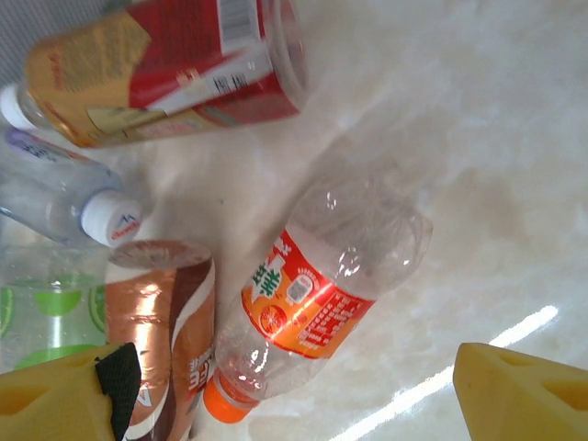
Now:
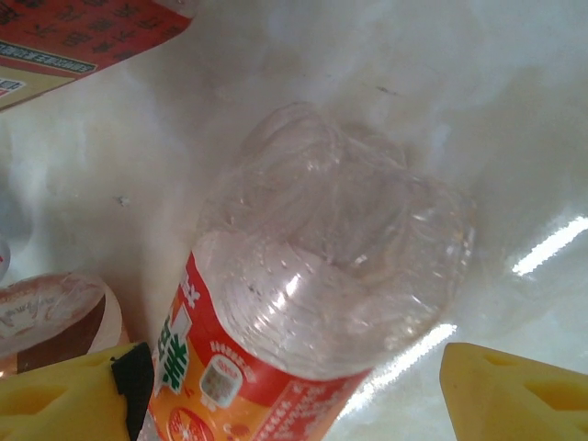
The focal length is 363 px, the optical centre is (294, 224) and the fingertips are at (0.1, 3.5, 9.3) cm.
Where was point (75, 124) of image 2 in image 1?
[205, 152]
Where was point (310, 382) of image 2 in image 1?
[345, 294]
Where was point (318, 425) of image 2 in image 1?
[338, 332]
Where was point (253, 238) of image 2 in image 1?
[324, 225]
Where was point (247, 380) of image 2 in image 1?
[314, 289]
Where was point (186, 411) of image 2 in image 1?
[274, 306]
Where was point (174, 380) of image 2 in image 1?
[268, 291]
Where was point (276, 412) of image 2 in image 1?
[323, 310]
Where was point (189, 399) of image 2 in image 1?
[278, 299]
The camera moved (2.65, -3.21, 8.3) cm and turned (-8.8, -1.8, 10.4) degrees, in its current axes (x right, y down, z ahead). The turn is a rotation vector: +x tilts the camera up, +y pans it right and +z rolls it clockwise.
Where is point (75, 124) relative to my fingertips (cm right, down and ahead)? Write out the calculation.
Match in image 1: (205, 152)
Lens distortion: small
Without the rotation = (205, 152) rotated by (8.8, 1.8, -10.4) degrees = (197, 110)
Parallax in x = 197 - 75 = 122 px
Pixels from centre = 197 - 294 = -97 px
Depth = (focal length × move right - pixels from centre × move ahead) / parallax = (363 × 2.65 - (-97) × 8.3) / 122 = (961.95 - (-805.1)) / 122 = 1767.05 / 122 = 14.5 cm
Right of the camera = (x - centre x) × depth / focal length = (75 - 294) × 14.5 / 363 = -8.7 cm
Down from the camera = (y - centre y) × depth / focal length = (124 - 224) × 14.5 / 363 = -4.0 cm
Offset = (right, down, depth) - fingertips = (-8.7, -4.0, 14.5) - (0.1, 3.5, 9.3) = (-8.8, -7.5, 5.2) cm
Between the fingers? no
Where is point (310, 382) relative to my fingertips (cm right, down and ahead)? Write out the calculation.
Match in image 1: (345, 294)
Lens distortion: small
Without the rotation = (345, 294) rotated by (8.8, 1.8, -10.4) degrees = (362, 227)
Parallax in y = 227 - 382 = -155 px
Pixels from centre = 227 - 224 = 3 px
Depth = (focal length × move down - pixels from centre × move ahead) / parallax = (363 × (-3.21) - 3 × 8.3) / (-155) = (-1165.23 - 24.9) / (-155) = -1190.13 / (-155) = 7.7 cm
Right of the camera = (x - centre x) × depth / focal length = (310 - 294) × 7.7 / 363 = 0.3 cm
Down from the camera = (y - centre y) × depth / focal length = (382 - 224) × 7.7 / 363 = 3.4 cm
Offset = (right, down, depth) - fingertips = (0.3, 3.4, 7.7) - (0.1, 3.5, 9.3) = (0.2, -0.1, -1.6) cm
Between the fingers? yes
